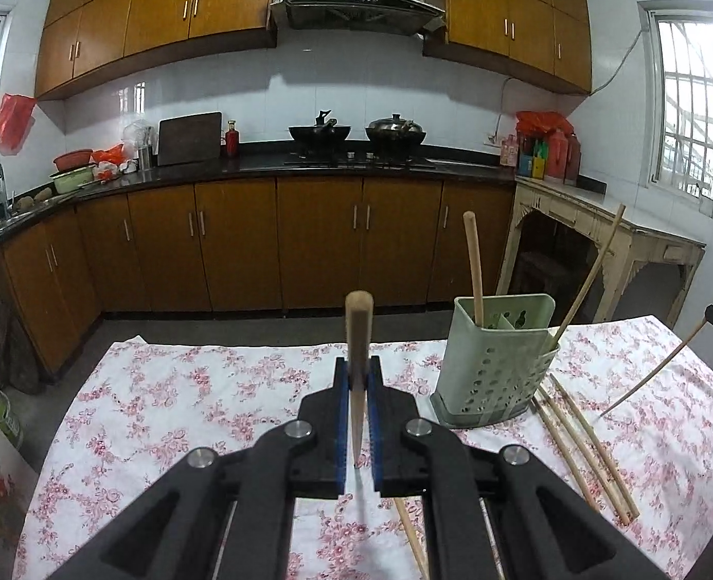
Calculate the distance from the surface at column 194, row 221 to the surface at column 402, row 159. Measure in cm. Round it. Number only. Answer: 110
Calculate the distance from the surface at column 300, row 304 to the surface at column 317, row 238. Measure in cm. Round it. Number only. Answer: 37
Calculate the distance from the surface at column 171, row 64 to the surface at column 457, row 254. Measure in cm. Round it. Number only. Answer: 211
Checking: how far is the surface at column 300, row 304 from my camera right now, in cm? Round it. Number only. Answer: 162
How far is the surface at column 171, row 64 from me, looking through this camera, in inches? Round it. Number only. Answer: 53
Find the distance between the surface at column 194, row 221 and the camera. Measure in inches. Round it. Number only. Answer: 52
